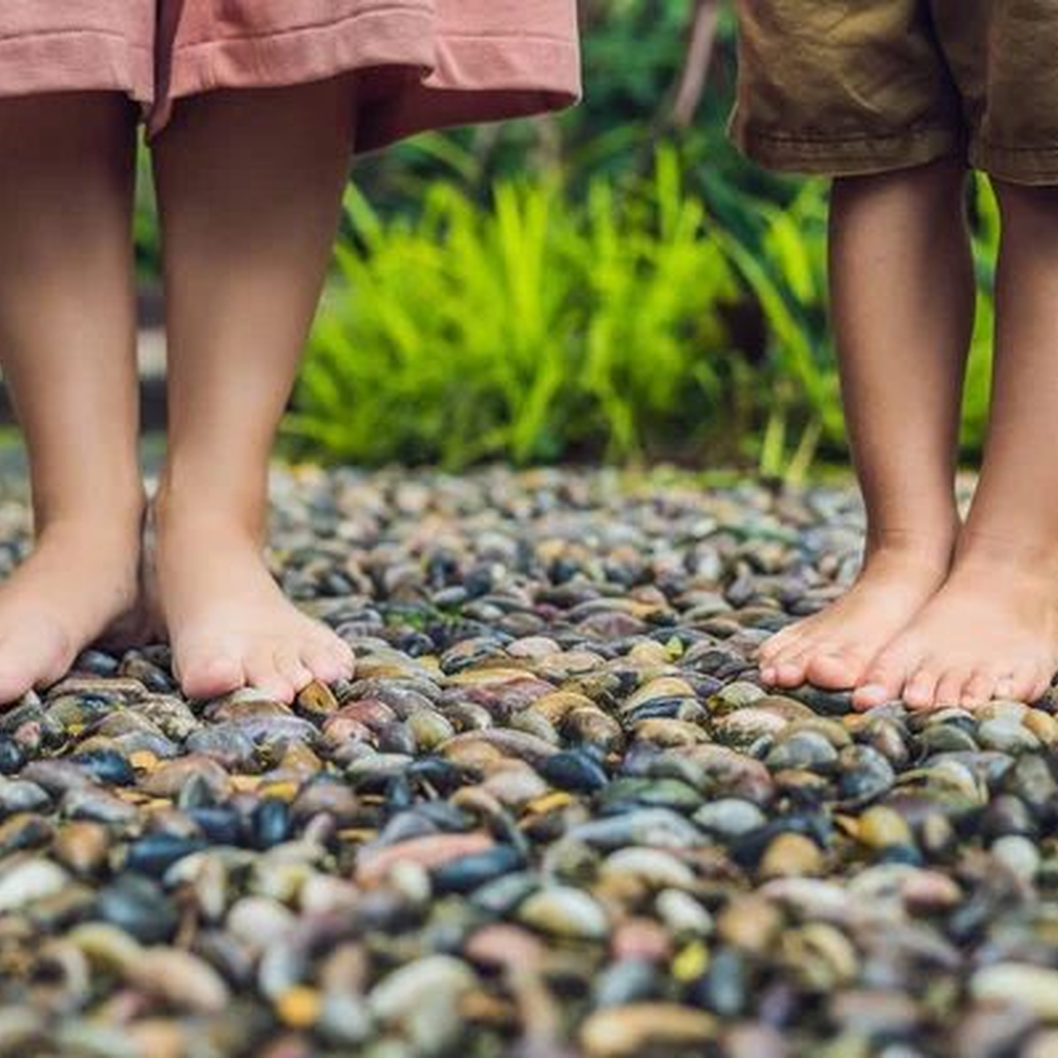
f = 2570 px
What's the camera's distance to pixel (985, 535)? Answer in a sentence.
Pixel (985, 535) is at a depth of 56 inches.
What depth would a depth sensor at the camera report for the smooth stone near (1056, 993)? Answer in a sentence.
The smooth stone near (1056, 993) has a depth from the camera of 40 inches.
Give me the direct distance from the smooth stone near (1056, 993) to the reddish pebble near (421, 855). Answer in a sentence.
The distance of the smooth stone near (1056, 993) from the reddish pebble near (421, 855) is about 11 inches.
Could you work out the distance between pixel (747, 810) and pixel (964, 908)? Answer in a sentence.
Measured point to point, pixel (747, 810) and pixel (964, 908) are 5 inches apart.
